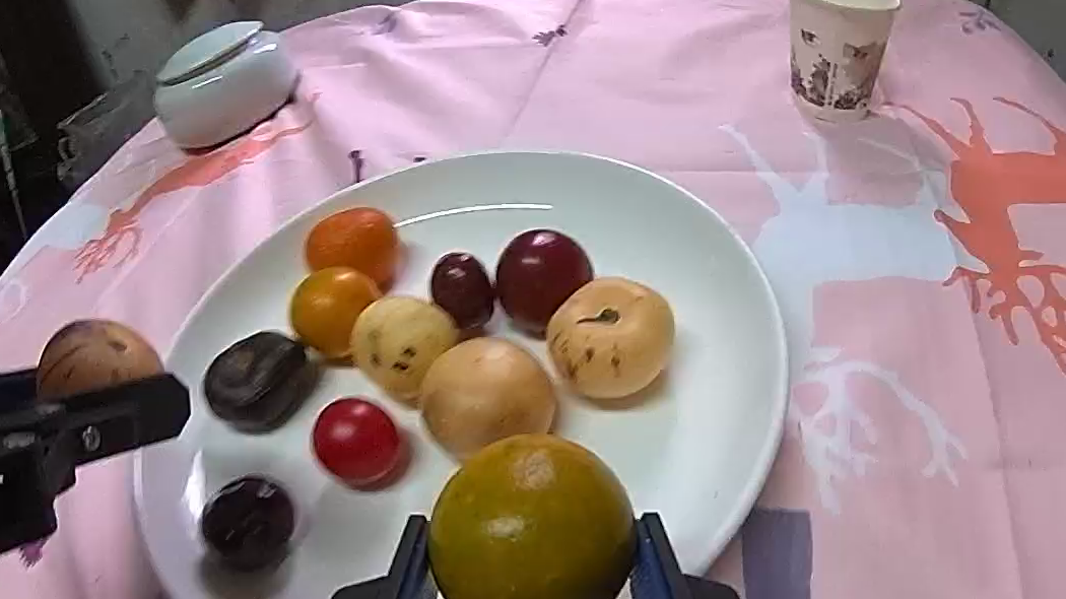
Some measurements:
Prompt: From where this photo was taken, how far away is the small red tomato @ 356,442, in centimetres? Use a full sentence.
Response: The small red tomato @ 356,442 lies at roughly 20.4 cm from the camera.

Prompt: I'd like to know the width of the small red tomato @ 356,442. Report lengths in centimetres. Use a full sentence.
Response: The width across the small red tomato @ 356,442 works out to 3.3 cm.

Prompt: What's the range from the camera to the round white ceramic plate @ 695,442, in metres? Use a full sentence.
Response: The estimated depth of the round white ceramic plate @ 695,442 from the camera is 0.205 m.

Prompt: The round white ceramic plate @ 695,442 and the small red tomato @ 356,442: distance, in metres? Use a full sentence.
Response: A straight line from the round white ceramic plate @ 695,442 to the small red tomato @ 356,442 would be 0.114 m long.

